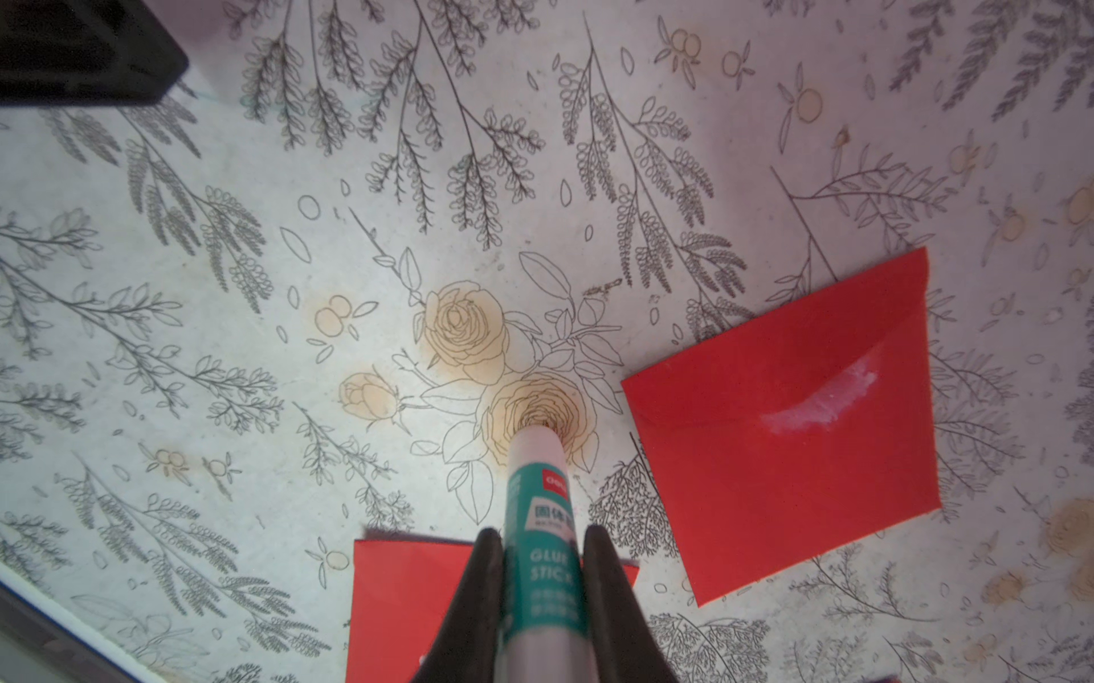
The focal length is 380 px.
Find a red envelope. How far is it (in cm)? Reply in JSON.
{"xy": [784, 418], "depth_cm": 13.0}
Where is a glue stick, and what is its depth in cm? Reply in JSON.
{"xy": [545, 622], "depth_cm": 6.7}
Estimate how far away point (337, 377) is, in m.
0.121
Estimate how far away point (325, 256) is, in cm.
11.0
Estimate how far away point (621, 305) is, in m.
0.123
